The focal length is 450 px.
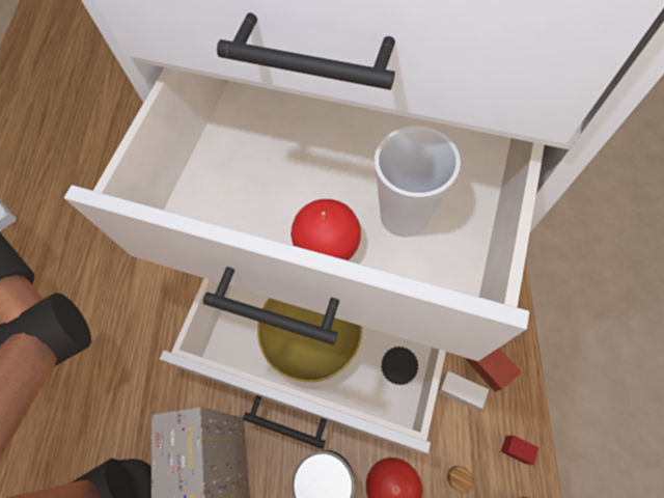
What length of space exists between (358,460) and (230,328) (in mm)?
268

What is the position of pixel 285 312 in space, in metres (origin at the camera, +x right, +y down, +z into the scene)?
(-0.071, 0.097, 0.690)

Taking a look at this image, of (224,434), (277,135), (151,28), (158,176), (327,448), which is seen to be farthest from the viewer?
(327,448)

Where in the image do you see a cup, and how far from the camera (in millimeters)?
[413, 172], 426 millimeters

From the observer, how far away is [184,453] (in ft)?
1.49

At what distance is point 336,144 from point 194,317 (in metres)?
0.31

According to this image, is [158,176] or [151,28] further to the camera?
[158,176]

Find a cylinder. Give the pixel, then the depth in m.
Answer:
[460,478], 0.610 m

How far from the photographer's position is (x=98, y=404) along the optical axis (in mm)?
683

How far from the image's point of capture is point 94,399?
2.251ft

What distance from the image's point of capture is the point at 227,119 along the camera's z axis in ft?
1.68

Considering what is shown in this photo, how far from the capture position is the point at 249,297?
72.2cm

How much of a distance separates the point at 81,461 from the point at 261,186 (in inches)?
20.19

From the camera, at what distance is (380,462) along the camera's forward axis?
60.0 cm

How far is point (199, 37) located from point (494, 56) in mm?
202

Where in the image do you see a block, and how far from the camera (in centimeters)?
(520,449), 61.1 centimeters

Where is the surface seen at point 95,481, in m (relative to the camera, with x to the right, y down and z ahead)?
(-0.278, 0.274, 0.521)

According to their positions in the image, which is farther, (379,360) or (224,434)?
(379,360)

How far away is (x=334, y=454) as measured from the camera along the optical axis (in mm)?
548

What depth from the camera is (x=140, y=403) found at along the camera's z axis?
0.68 metres
